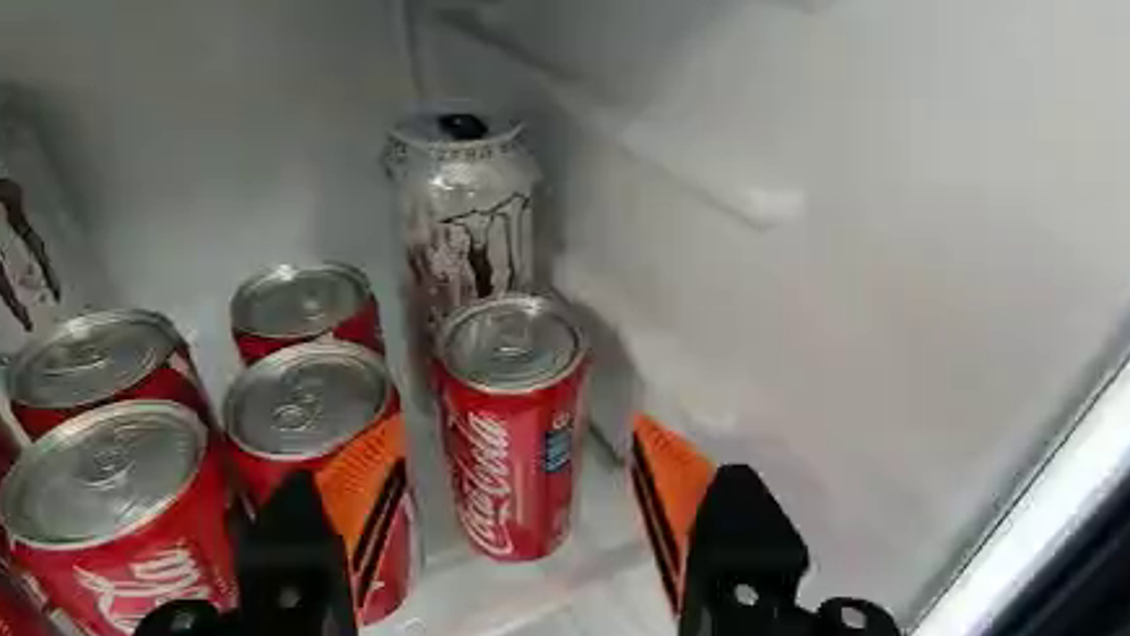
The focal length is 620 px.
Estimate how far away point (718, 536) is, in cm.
12.9
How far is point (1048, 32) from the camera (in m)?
0.109
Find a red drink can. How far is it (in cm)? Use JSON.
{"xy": [313, 408], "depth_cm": 19.6}
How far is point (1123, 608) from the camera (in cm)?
12.9
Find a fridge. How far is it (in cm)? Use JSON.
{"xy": [889, 6], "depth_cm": 13.2}
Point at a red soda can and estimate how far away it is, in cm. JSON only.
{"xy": [515, 346], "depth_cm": 21.9}
